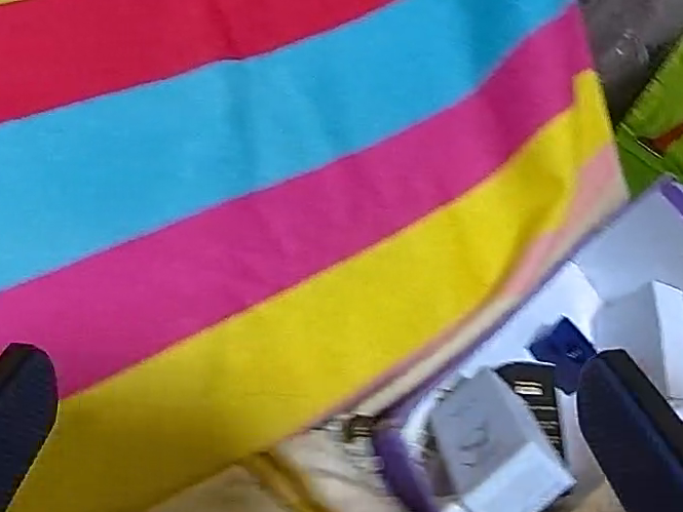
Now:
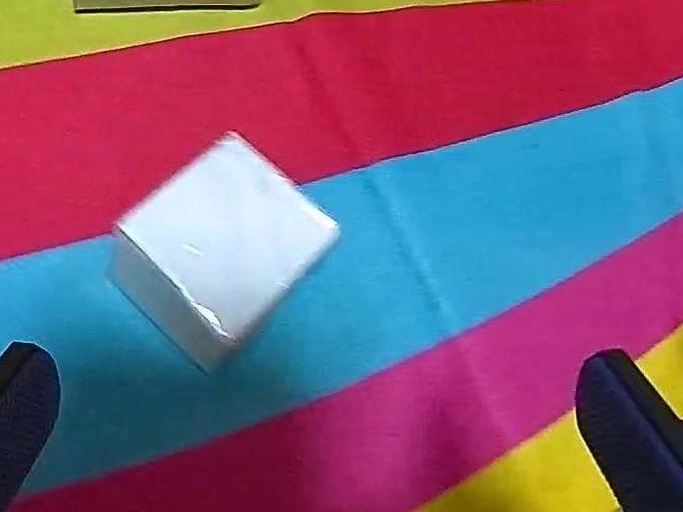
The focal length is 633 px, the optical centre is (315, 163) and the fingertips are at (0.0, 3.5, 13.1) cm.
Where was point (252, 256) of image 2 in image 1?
out of view
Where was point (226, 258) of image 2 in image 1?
out of view
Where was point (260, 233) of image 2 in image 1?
out of view
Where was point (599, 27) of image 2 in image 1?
out of view
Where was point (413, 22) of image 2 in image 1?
out of view
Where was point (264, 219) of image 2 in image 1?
out of view
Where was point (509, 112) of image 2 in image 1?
[38, 99]
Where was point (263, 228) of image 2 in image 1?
out of view
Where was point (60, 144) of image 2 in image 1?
out of view
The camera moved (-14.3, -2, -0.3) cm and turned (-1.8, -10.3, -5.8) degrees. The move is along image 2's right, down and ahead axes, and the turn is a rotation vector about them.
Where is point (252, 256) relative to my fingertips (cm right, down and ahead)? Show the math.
Match in image 1: out of view, so can't triangulate
Depth: about 14.7 cm
Right of the camera = (x - centre x) * depth / focal length = (252 - 315) * 14.7 / 633 = -1.5 cm
Down from the camera = (y - centre y) * depth / focal length = (256 - 163) * 14.7 / 633 = 2.2 cm
From the fingertips = (right, down, depth) - fingertips = (-1.5, 2.2, 14.7) - (0.0, 3.5, 13.1) = (-1.5, -1.3, 1.6) cm
Is that point where the fingertips would close? no
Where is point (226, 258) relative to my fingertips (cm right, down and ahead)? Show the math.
Match in image 1: out of view, so can't triangulate
Depth: about 14.5 cm
Right of the camera = (x - centre x) * depth / focal length = (226 - 315) * 14.5 / 633 = -2.0 cm
Down from the camera = (y - centre y) * depth / focal length = (258 - 163) * 14.5 / 633 = 2.2 cm
From the fingertips = (right, down, depth) - fingertips = (-2.0, 2.2, 14.5) - (0.0, 3.5, 13.1) = (-2.0, -1.3, 1.4) cm
Is that point where the fingertips would close? no
